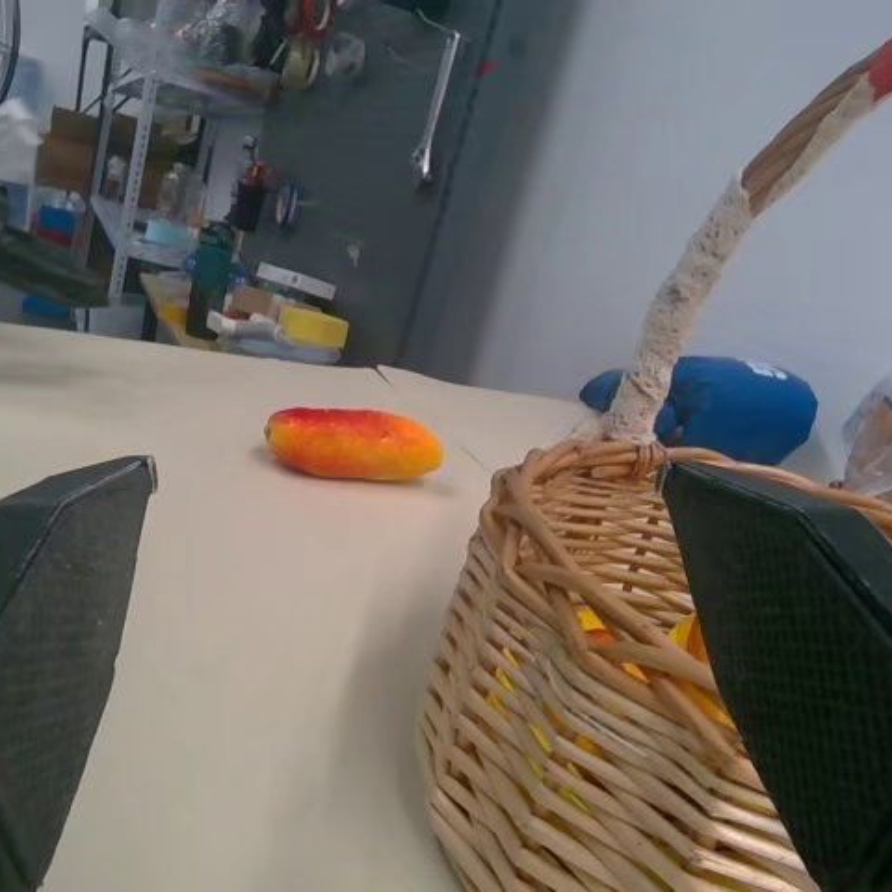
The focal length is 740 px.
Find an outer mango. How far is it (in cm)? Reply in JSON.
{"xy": [350, 445], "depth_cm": 44.0}
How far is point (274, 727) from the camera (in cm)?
25.1
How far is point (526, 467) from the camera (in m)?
0.242
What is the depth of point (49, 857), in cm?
6.9
